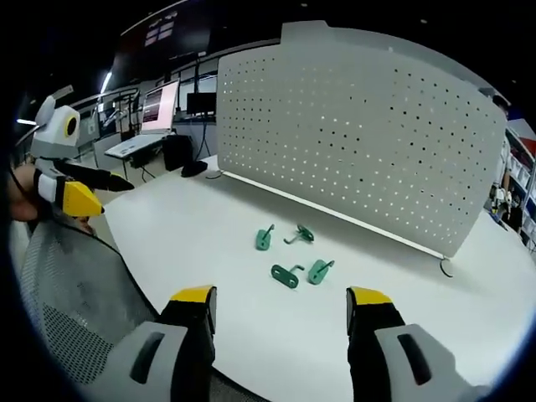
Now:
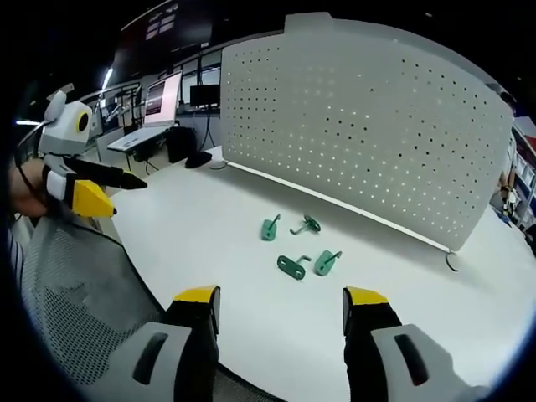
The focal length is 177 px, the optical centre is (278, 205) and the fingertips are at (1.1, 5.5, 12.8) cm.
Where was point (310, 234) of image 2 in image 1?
[304, 243]
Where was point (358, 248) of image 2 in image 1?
[351, 257]
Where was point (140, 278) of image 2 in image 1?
[136, 284]
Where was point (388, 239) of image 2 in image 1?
[381, 247]
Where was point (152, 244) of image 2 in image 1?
[147, 252]
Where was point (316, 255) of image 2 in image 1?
[309, 265]
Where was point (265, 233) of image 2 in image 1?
[259, 242]
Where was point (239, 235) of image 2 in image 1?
[233, 245]
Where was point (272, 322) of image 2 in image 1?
[266, 330]
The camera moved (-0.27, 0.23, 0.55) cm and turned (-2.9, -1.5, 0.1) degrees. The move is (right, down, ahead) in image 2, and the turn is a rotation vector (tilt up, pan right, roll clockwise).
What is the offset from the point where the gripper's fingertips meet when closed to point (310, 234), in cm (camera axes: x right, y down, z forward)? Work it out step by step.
Same point in image 1: (304, 243)
Lens distortion: small
Corrected for the turn = (304, 243) rotated by (2.9, 1.5, -0.1) degrees = (309, 234)
Parallax in x = 309 - 310 = -1 px, too small to triangulate
Depth ~ 30.7 cm
Right of the camera ~ 5.7 cm
Down from the camera ~ 5.0 cm
Offset = (right, down, depth) - fingertips = (5.7, 5.0, 30.7) - (1.1, 5.5, 12.8) = (4.6, -0.5, 17.9) cm
Would the fingertips close on that exact spot? no
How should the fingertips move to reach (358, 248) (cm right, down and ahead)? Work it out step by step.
Same point in image 1: (351, 257)
Lens distortion: small
Corrected for the turn = (351, 257) rotated by (2.9, 1.5, -0.1) degrees = (356, 248)
Parallax in x = 356 - 358 = -2 px, too small to triangulate
Depth ~ 28.1 cm
Right of the camera ~ 14.0 cm
Down from the camera ~ 7.4 cm
Offset = (right, down, depth) - fingertips = (14.0, 7.4, 28.1) - (1.1, 5.5, 12.8) = (12.9, 1.9, 15.3) cm
Would the fingertips close on that exact spot? no
